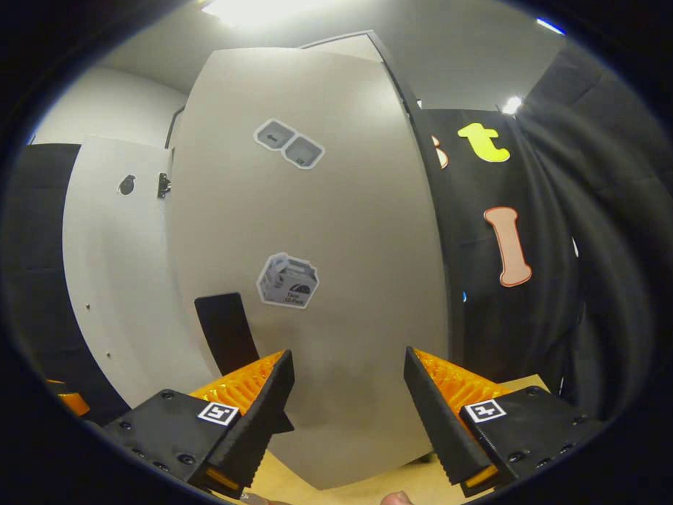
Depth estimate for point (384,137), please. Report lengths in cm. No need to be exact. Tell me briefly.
I'd estimate 23 cm.

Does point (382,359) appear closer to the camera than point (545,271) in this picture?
yes

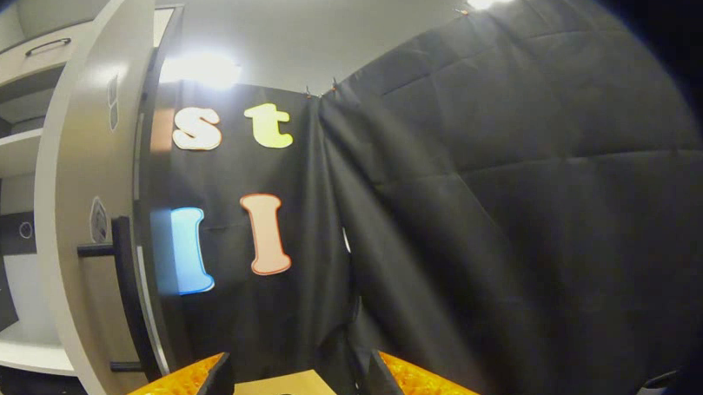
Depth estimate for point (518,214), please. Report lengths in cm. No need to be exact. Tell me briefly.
I'd estimate 56 cm.

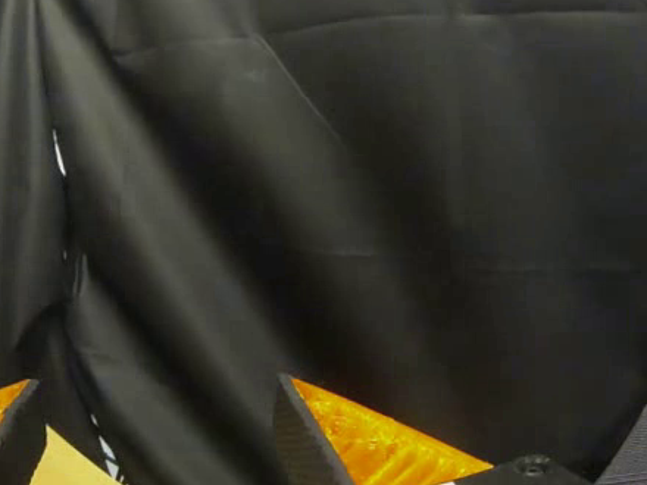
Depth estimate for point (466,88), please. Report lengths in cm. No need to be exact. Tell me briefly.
I'd estimate 55 cm.

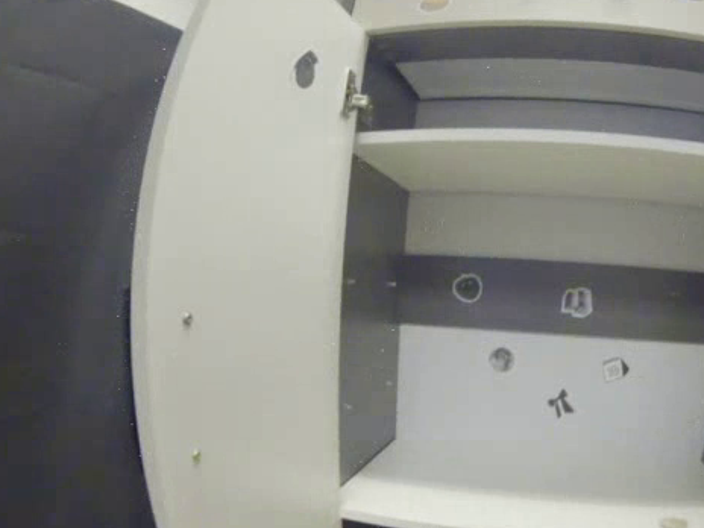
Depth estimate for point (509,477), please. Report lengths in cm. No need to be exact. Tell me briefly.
I'd estimate 58 cm.

